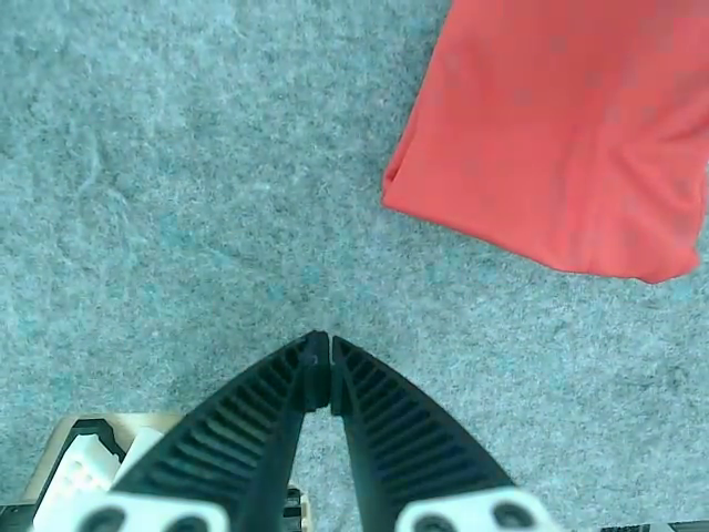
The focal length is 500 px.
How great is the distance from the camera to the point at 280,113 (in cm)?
22.1

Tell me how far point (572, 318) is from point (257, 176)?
0.569 feet

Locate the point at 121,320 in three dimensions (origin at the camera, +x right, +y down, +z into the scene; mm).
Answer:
(-111, 28, 244)

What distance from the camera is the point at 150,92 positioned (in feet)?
0.705

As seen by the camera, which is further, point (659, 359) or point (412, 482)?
point (659, 359)

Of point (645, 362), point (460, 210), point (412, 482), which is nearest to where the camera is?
point (412, 482)

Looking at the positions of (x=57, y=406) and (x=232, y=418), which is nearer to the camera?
(x=232, y=418)

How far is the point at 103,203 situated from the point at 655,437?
317 millimetres

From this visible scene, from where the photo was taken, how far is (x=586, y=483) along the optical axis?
294 millimetres

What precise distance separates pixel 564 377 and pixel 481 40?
0.582 feet

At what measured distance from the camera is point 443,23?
8.42 inches

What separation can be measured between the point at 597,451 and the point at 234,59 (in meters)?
0.281

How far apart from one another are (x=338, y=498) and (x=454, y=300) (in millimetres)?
130

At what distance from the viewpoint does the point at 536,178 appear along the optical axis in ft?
0.691

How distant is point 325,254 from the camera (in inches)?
9.47

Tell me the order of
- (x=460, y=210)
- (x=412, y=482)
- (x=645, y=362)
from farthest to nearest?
1. (x=645, y=362)
2. (x=460, y=210)
3. (x=412, y=482)

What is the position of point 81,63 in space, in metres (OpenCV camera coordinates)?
(-0.112, -0.083, 0.210)

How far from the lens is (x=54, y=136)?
21.8cm

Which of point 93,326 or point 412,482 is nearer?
point 412,482

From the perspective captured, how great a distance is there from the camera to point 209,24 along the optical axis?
208 millimetres

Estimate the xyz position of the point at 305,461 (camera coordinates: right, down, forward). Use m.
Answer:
(-0.025, 0.108, 0.274)

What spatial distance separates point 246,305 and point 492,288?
4.82 inches

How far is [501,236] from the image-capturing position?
0.712 ft
